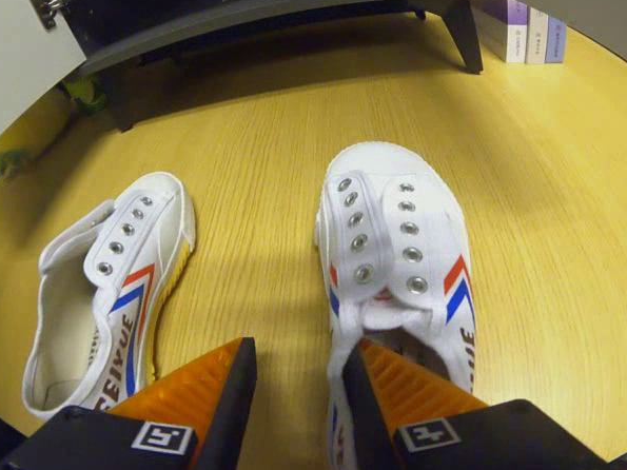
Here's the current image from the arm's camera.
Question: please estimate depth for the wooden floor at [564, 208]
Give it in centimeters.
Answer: Estimated at 21.5 centimeters.

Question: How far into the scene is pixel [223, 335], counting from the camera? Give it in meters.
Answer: The depth is 0.215 meters.

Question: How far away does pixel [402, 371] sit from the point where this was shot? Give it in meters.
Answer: It's about 0.121 meters away.

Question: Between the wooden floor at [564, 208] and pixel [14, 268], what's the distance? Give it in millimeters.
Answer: Straight line: 585 millimeters.

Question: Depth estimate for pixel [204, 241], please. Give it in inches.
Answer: About 10.4 inches from the camera.

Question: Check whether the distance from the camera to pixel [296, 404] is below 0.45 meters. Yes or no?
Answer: Yes.

